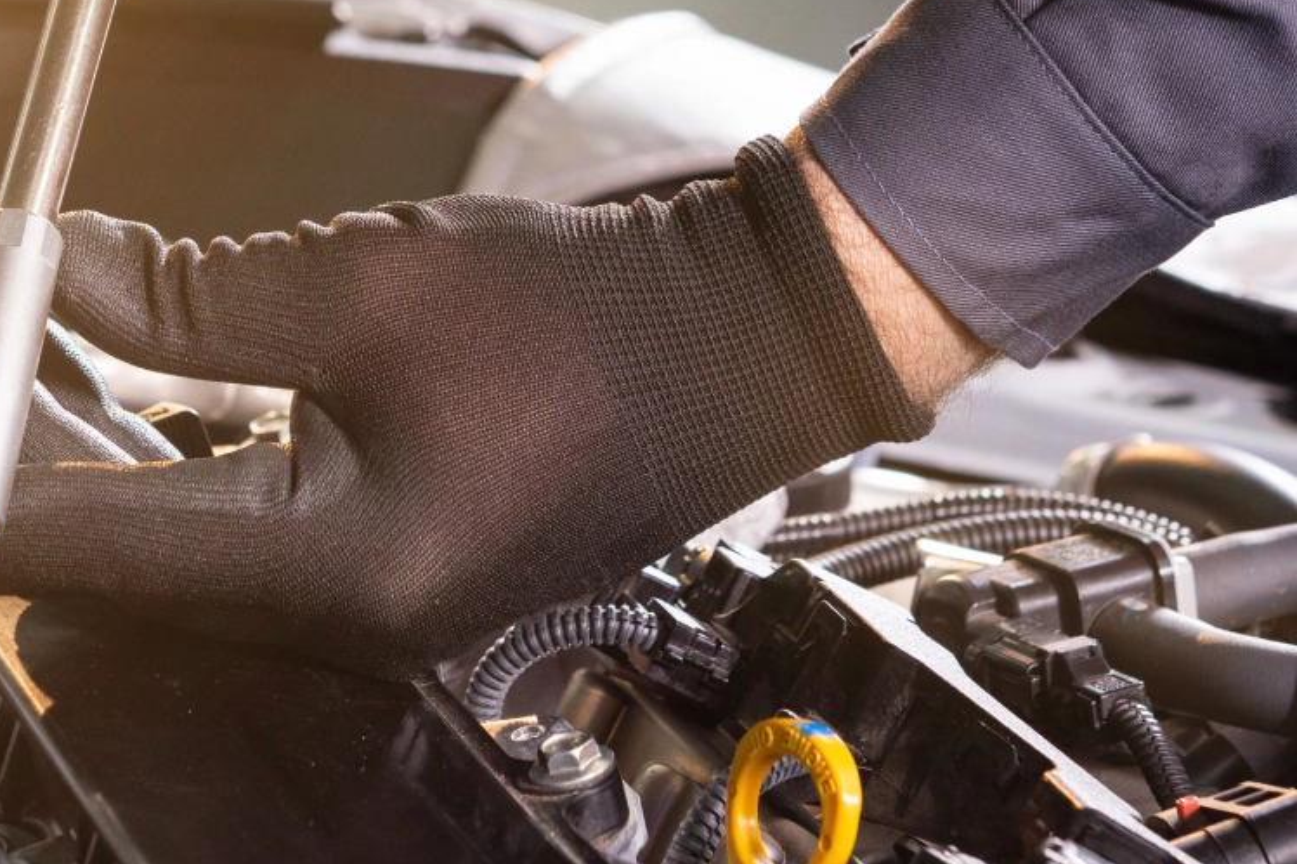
In camera coordinates, the black knit glove cuff located at (826,306) has a depth of 75.1 cm.
In camera coordinates, the black work glove located at (460,410) has a depth of 74.2 cm.
In camera coordinates, the electrical connector located at (1053,680) has a depth of 75.4 cm.
